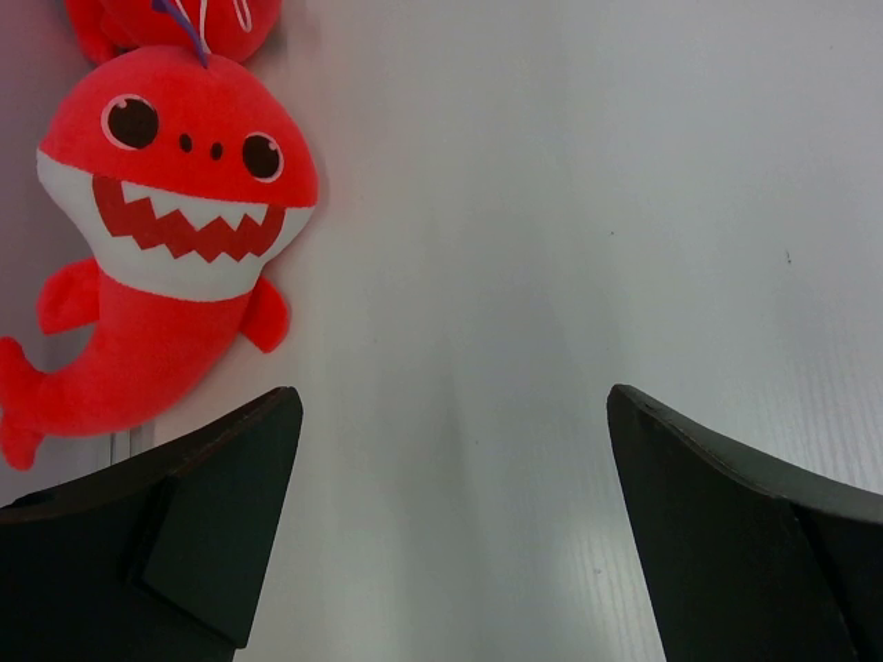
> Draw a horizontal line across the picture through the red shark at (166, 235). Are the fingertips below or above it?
In the picture, the fingertips are below the red shark at (166, 235).
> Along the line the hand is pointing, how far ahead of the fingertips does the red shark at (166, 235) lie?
It's 0.104 metres.
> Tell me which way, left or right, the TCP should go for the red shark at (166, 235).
The red shark at (166, 235)? left.
